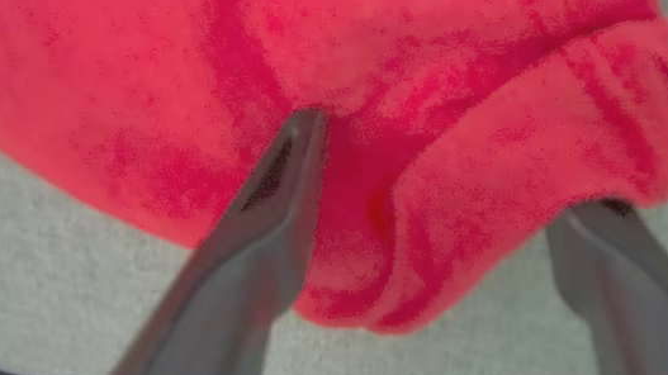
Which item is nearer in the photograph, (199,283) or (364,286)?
(199,283)

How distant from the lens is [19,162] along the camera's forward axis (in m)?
0.13

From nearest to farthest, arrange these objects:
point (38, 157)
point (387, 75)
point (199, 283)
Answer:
point (199, 283) < point (387, 75) < point (38, 157)

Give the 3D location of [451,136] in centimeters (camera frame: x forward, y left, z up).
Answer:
(9.9, -1.9, 0.8)

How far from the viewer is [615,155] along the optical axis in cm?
9.2

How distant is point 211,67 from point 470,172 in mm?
51

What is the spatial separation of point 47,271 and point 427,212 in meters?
0.09

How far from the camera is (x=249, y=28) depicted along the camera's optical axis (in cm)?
11.0

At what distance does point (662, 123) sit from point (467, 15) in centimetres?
3.6

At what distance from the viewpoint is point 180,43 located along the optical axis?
11.4 centimetres

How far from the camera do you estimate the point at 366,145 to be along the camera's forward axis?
4.38 inches

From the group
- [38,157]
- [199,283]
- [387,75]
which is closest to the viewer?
[199,283]

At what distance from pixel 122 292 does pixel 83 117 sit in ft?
0.12

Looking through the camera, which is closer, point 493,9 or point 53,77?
point 493,9

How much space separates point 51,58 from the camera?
122 millimetres

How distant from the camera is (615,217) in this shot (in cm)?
8.2

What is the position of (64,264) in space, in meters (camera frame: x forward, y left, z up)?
(0.141, 0.056, -0.015)

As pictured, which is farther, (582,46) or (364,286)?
(364,286)

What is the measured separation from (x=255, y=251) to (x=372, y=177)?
3.6cm

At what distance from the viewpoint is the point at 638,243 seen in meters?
0.08

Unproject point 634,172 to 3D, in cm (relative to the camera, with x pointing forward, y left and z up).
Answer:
(9.2, -4.7, 0.2)

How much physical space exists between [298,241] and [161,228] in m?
0.05

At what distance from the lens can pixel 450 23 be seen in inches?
3.85
